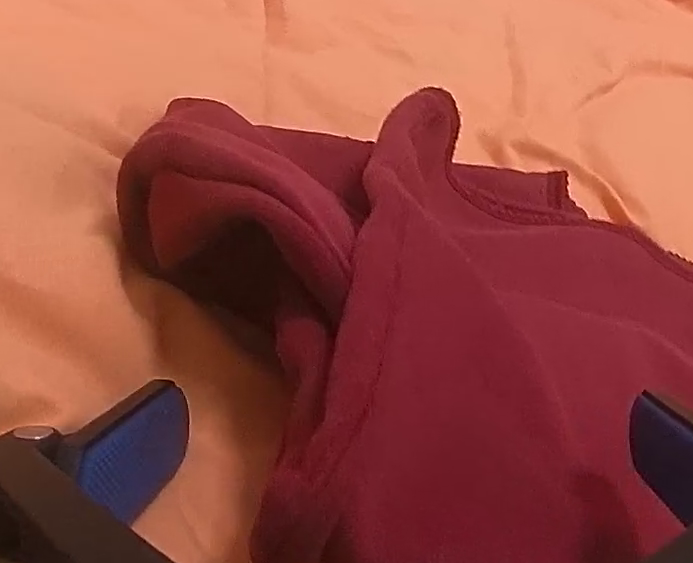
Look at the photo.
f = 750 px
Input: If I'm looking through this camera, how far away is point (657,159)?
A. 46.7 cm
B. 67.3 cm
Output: A. 46.7 cm
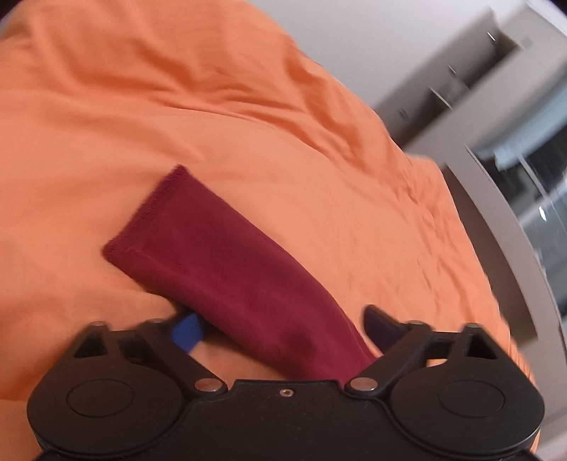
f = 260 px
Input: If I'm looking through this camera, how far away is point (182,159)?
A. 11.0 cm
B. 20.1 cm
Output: B. 20.1 cm
